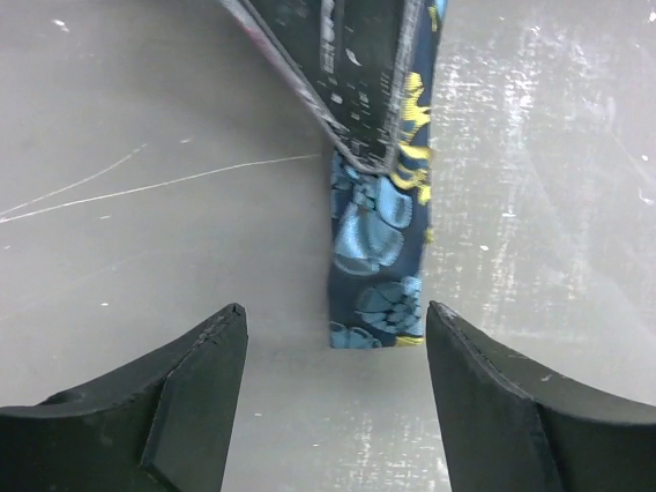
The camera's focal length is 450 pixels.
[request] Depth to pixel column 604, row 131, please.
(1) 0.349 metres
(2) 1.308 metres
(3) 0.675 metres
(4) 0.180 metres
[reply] 4
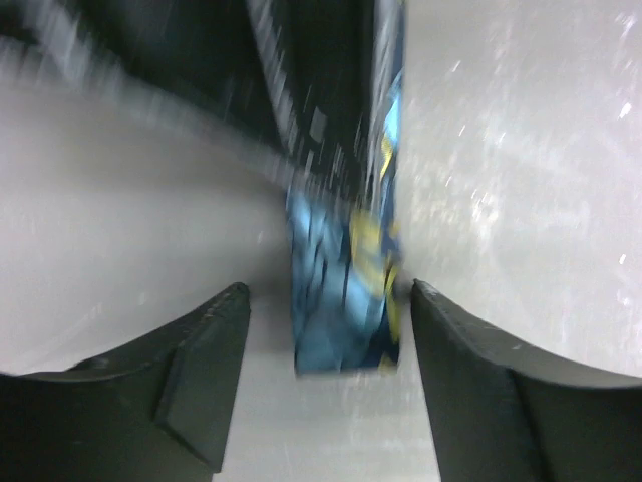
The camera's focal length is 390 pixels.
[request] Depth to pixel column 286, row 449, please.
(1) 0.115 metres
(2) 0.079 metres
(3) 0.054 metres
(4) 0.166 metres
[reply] 4
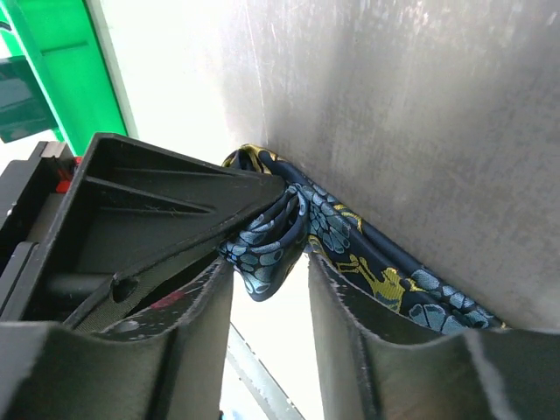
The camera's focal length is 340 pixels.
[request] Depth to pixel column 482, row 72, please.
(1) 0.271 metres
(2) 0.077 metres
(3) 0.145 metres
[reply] 2
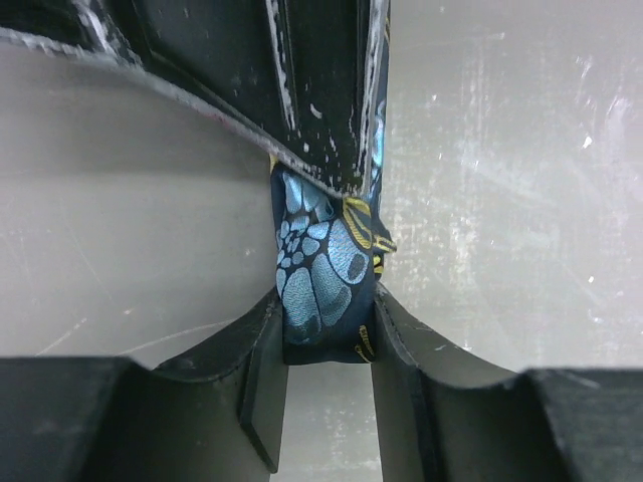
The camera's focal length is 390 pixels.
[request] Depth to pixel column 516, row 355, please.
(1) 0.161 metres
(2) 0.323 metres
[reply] 1
